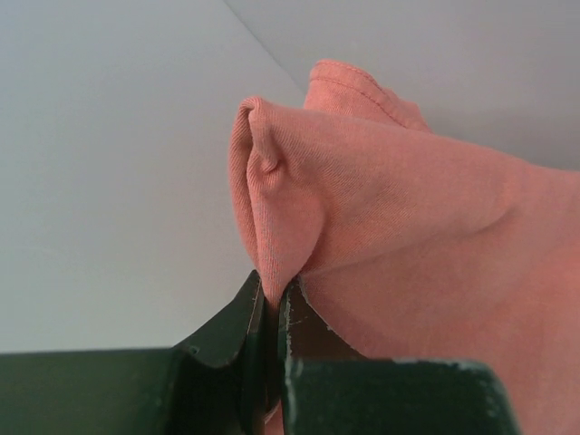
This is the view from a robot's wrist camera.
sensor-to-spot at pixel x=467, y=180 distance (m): 0.15
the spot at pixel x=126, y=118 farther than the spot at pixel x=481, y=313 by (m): 0.09
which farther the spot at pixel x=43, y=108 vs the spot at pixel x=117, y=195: spot at pixel x=117, y=195
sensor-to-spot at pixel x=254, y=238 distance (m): 0.12
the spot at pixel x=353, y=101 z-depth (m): 0.15
